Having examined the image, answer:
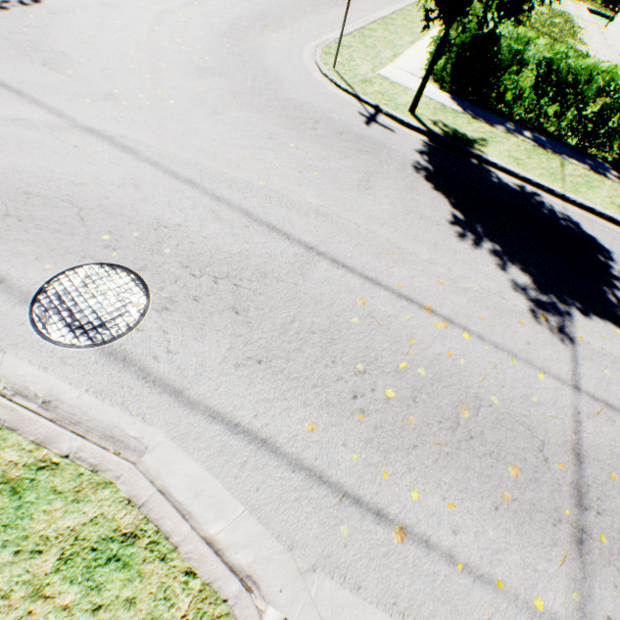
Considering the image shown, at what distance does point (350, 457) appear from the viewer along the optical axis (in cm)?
316

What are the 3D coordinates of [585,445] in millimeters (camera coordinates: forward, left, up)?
(3822, -3357, -1650)

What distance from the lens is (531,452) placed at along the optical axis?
11.9 ft

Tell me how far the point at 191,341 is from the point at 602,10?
61593 millimetres

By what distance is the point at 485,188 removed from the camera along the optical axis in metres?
6.94

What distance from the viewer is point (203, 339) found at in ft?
11.7

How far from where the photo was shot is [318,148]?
6366mm

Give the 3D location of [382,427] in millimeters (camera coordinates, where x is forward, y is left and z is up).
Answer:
(3409, -787, -1278)

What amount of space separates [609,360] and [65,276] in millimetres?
7514

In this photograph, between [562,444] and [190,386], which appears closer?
[190,386]

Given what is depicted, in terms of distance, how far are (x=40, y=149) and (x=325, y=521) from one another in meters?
6.23

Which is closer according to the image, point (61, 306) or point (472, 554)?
point (472, 554)

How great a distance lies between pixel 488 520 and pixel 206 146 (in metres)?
6.63

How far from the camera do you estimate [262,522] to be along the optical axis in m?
2.72

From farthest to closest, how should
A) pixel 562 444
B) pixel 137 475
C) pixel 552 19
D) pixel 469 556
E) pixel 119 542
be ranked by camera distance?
pixel 552 19, pixel 562 444, pixel 469 556, pixel 137 475, pixel 119 542

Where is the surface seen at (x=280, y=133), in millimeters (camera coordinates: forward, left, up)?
(6335, 596, 3566)

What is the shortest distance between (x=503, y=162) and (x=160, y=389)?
8.86 metres

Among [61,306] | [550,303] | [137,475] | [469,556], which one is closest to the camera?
[137,475]

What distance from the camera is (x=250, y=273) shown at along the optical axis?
13.8ft

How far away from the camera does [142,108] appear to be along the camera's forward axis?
19.1 ft

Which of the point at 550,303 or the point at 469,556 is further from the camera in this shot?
the point at 550,303

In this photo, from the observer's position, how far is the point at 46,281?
3.52 metres

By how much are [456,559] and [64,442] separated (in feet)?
11.9
